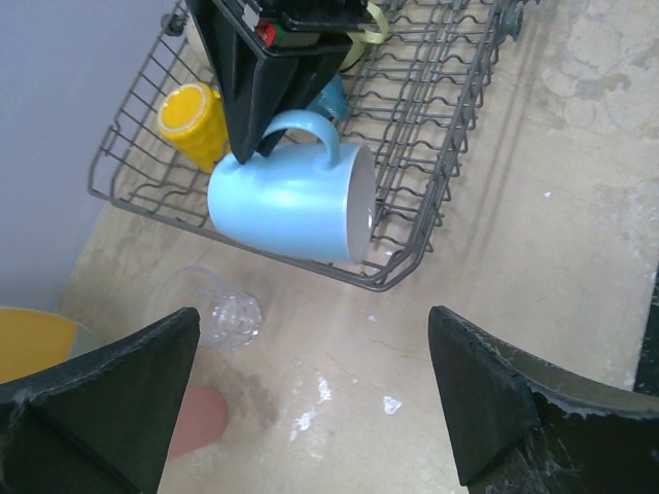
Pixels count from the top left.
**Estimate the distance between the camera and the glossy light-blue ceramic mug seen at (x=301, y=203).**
Around 24.2 cm.

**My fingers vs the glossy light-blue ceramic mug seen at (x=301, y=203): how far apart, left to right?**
1.1 cm to the left to line up with the glossy light-blue ceramic mug seen at (x=301, y=203).

